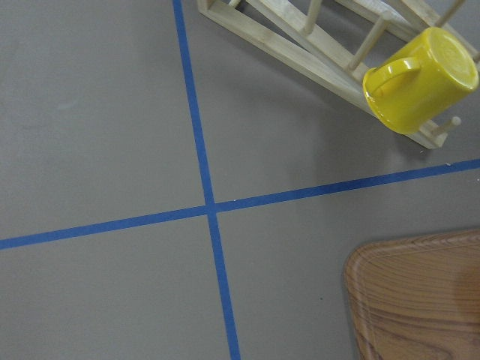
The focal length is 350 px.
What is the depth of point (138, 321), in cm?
35.9
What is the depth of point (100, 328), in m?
0.359
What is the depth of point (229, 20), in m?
0.406
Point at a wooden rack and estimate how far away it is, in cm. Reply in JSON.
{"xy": [300, 52], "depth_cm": 39.2}
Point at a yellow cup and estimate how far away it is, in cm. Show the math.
Position in the image: (420, 79)
Endpoints: (398, 51), (442, 112)
Size in pixels = sqrt((442 - 398)^2 + (112 - 51)^2) = 75 px
Real size ≈ 6.8 cm
Distance from the camera = focal length * real size / size in pixels = 350 * 6.8 / 75 = 31.7 cm
